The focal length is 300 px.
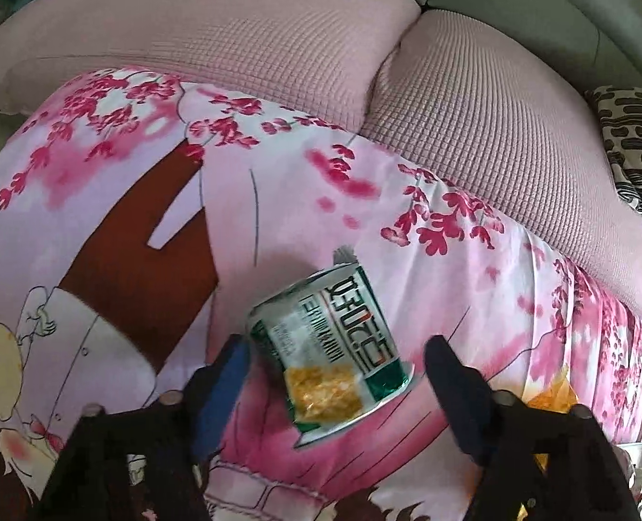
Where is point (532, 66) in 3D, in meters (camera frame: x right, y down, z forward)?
(0.386, -0.364, 0.351)

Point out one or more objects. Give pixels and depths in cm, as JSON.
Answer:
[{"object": "pink sofa", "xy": [288, 39], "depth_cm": 24.5}, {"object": "pink picture cloth", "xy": [288, 221], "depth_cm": 15.7}, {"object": "green pack", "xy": [331, 351], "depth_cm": 11.6}]

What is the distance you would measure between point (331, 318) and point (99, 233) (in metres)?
0.134

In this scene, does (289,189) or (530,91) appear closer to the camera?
(289,189)

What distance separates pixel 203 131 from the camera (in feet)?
0.549

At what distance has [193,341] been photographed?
124 mm

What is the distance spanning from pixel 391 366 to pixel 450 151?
19.9 cm

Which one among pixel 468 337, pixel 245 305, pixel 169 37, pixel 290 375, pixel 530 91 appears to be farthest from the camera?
pixel 530 91

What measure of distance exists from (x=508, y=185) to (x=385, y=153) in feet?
0.415

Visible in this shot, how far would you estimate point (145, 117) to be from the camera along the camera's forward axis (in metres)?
0.163

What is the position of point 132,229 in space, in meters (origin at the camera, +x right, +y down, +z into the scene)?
(-0.101, -0.017, 0.134)

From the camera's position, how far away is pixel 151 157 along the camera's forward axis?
153mm

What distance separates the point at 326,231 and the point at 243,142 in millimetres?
79

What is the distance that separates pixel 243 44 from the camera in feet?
0.760

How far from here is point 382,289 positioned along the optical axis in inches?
6.15

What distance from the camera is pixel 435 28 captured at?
0.363m

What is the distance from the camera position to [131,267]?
0.128m

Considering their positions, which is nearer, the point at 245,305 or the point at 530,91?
the point at 245,305
